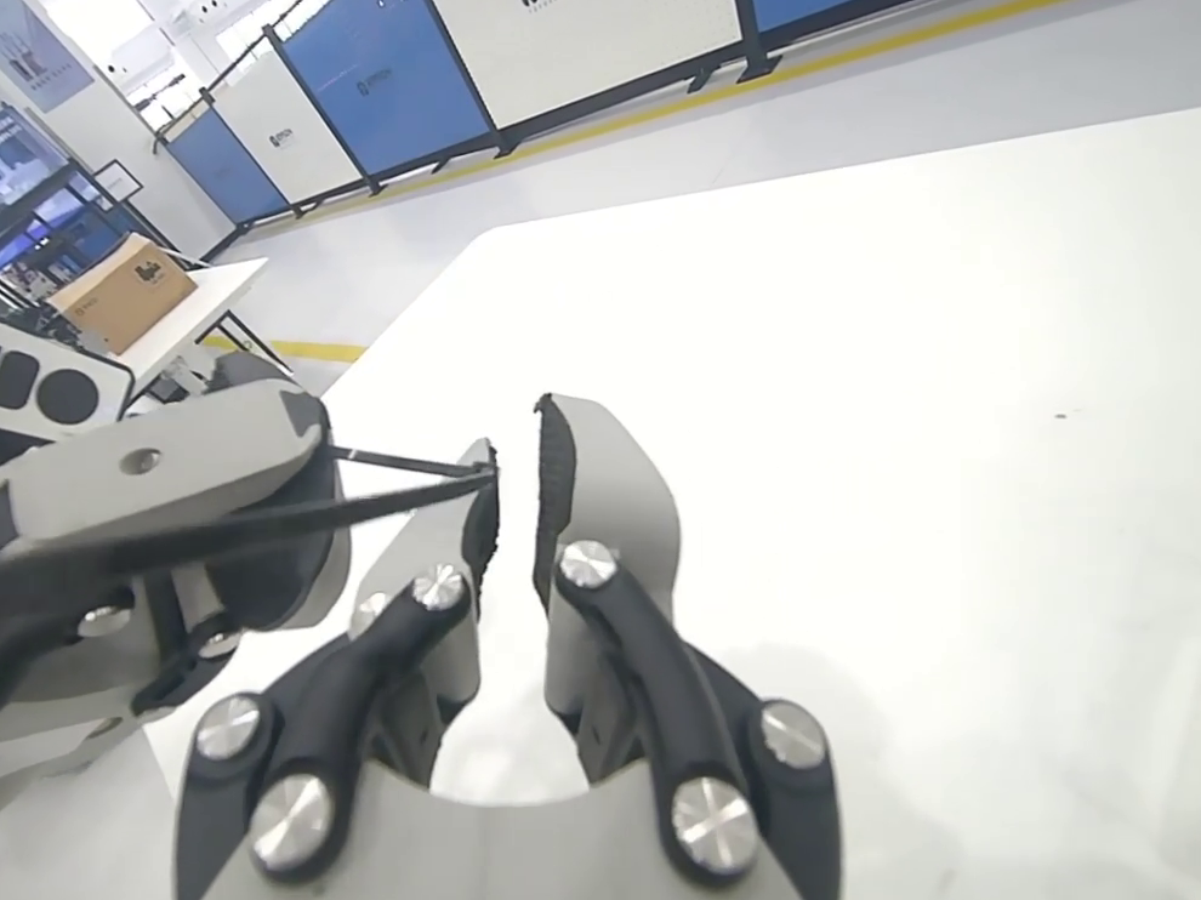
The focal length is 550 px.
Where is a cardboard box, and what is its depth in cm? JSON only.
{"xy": [134, 284], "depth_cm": 141.4}
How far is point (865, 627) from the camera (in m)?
0.209
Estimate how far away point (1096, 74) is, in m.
1.208
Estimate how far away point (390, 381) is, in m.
0.530
